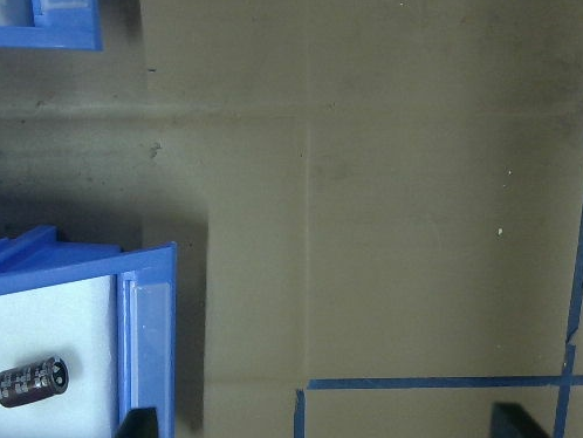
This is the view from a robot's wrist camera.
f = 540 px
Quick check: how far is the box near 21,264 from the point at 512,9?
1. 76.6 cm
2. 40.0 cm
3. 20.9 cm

2. 40.0 cm

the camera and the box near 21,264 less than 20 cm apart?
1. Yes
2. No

2. No

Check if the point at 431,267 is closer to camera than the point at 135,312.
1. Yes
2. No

2. No

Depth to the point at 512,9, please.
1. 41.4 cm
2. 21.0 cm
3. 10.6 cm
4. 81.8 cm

1. 41.4 cm

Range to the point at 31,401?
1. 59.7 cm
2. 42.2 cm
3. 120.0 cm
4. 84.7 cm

2. 42.2 cm

